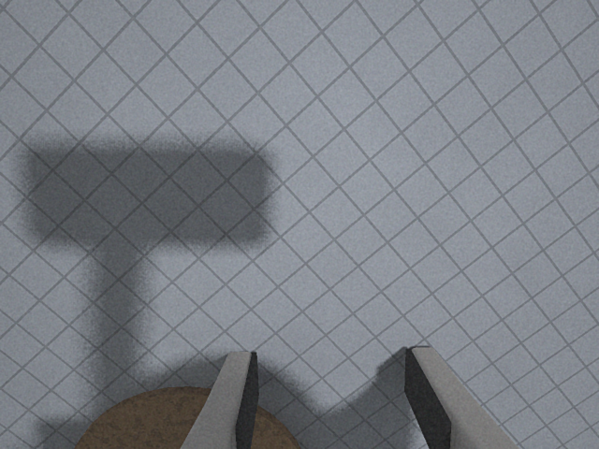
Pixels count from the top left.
From this vantage point, how far off is the point at (x=442, y=249)? Measure in cm.
I'd estimate 13.1 centimetres.

From this vantage point, how far off is the point at (x=282, y=235)? Measure in cm.
I'd estimate 12.8 centimetres.

From this vantage point, how far off is the point at (x=148, y=389)? Measure in cm.
I'd estimate 14.2 centimetres.

From this vantage point, how far off is the point at (x=13, y=97)? Measure in cm.
I'd estimate 11.5 centimetres.

From this vantage point, how far off is the point at (x=518, y=428)? Measure in cm.
I'd estimate 15.2 centimetres.

From this vantage point, how far off is the point at (x=547, y=441)? Measure in cm.
I'd estimate 15.4 centimetres.

